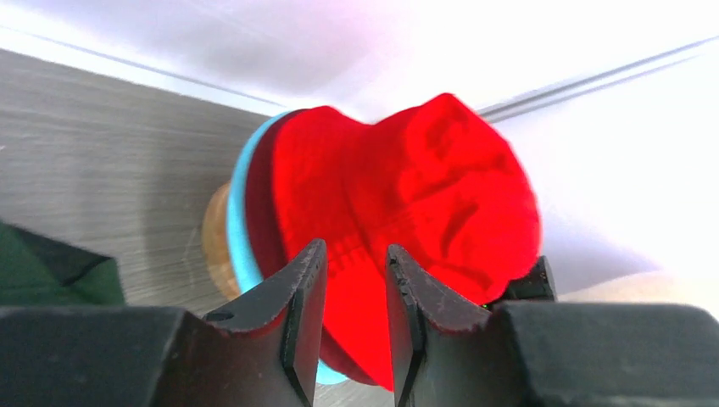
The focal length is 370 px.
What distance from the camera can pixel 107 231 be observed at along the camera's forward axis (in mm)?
275

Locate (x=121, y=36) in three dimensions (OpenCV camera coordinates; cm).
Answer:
(-19.3, -13.8, 29.5)

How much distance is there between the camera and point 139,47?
1.031 feet

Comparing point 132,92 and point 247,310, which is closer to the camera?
point 247,310

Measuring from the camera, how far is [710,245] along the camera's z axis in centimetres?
58.2

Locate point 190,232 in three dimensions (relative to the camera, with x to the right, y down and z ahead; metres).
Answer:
(-0.154, 0.024, 0.332)

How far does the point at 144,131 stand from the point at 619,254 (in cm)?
74.3

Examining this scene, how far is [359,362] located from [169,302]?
0.17 metres

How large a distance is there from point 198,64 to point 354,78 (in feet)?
0.62

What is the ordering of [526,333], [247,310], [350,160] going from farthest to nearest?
[350,160]
[247,310]
[526,333]

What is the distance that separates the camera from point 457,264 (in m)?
0.23

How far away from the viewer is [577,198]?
674mm

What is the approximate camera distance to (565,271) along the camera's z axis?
0.69 meters

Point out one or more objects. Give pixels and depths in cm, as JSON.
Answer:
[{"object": "teal hat", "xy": [240, 220], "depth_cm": 25.4}, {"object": "green cap", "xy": [51, 271], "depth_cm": 18.2}, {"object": "red hat", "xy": [407, 195], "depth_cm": 22.4}]

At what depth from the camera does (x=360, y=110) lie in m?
0.58

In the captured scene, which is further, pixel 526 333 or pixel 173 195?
pixel 173 195

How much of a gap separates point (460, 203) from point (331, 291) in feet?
0.31

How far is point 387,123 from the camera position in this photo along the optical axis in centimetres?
25.2
